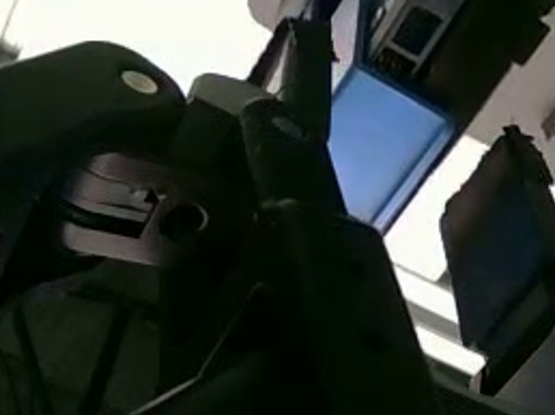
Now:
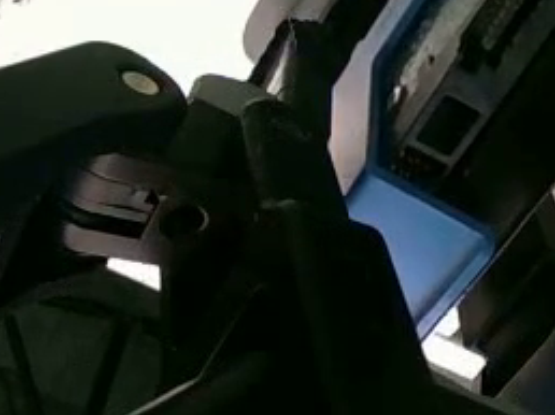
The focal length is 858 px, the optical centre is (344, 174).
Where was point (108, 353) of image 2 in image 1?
[108, 338]
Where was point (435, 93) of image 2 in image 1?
[406, 4]
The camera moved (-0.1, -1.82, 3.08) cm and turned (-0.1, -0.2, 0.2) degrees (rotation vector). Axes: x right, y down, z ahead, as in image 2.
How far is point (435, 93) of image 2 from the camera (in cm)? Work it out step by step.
Same point in image 1: (406, 4)
Lens distortion: small
With the camera's turn undone = (406, 4) rotated by (0.1, 0.2, -0.2) degrees = (408, 2)
Shift in y = 2 - 93 = -91 px
Pixels from centre = 2 - 174 = -172 px
Depth = (focal length * move down - pixels from centre * move ahead) / shift = (858 * (-1.82) - (-172) * 3.08) / (-91) = (-1561.56 - (-529.76)) / (-91) = -1031.8 / (-91) = 11.3 cm
